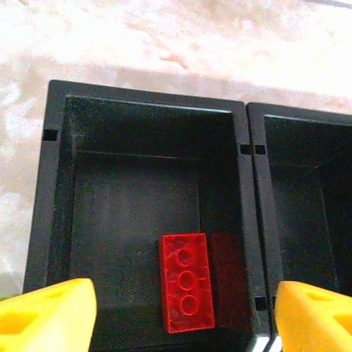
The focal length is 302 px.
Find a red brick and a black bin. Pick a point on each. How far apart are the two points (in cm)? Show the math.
Red brick: pixel (188, 293), depth ≈ 20.5 cm
Black bin: pixel (59, 230), depth ≈ 16.7 cm
Gap in the image plane ≈ 8.8 cm
Depth gap = 20.5 - 16.7 = 3.8 cm
Straight-line distance = sqrt(gap in the image plane^2 + depth gap^2) = sqrt(8.8^2 + 3.8^2) = 9.6 cm
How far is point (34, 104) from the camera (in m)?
0.243
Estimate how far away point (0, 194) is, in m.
0.217
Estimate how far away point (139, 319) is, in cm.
21.2
